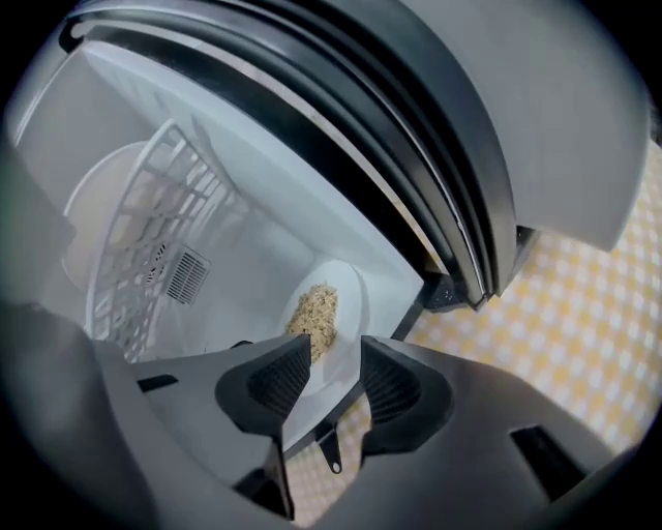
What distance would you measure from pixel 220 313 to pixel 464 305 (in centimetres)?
34.9

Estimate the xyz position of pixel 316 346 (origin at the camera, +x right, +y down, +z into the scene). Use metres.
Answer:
(-0.016, 0.083, 0.142)

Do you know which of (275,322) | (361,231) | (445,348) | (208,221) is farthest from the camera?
(275,322)

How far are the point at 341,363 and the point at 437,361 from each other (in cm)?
8.4

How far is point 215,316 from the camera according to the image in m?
0.238

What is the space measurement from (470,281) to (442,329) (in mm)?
70

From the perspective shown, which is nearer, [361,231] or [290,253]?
[361,231]

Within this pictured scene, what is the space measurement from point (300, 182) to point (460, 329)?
0.162 meters

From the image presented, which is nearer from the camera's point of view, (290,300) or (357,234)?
(357,234)

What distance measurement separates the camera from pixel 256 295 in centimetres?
25.9

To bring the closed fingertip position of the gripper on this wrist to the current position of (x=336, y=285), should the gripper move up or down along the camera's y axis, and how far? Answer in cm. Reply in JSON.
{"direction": "up", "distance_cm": 2.8}

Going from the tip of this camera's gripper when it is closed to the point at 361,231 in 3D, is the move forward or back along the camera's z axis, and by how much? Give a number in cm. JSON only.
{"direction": "back", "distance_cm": 2.1}

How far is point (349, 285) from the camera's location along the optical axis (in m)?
0.153

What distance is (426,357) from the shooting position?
0.066 m

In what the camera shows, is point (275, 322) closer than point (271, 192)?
No

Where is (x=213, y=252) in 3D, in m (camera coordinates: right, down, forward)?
(-0.198, -0.016, 0.224)

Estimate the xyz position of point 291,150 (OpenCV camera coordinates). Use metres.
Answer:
(-0.019, -0.050, 0.061)

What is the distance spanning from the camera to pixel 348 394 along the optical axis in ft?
0.362

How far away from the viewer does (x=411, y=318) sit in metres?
0.117

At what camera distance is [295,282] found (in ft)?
0.916

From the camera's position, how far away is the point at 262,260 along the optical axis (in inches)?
10.01

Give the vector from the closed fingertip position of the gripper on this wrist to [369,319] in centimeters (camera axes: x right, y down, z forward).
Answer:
(3.8, -0.5, 1.9)

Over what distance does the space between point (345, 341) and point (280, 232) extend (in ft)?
0.660

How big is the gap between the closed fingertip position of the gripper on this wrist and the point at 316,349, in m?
0.047

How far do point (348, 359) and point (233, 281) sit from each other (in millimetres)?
227

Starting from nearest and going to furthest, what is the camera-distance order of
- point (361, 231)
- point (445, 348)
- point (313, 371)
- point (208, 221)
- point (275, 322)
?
point (361, 231)
point (445, 348)
point (313, 371)
point (208, 221)
point (275, 322)

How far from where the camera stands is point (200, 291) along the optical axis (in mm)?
223
